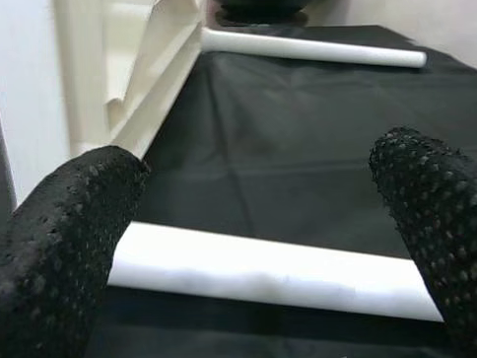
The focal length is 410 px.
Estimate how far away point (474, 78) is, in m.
0.658
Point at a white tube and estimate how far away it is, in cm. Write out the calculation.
Location: (229, 271)
Endpoints: (274, 303), (281, 243)
Apparent span = √((281 − 274)² + (303 − 243)²) = 60 px
Actual span ≈ 3.2 cm
Depth = focal length × actual span ÷ apparent span = 410 × 3.2 ÷ 60 = 21.9 cm
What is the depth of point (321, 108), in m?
0.511
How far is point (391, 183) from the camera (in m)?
0.094
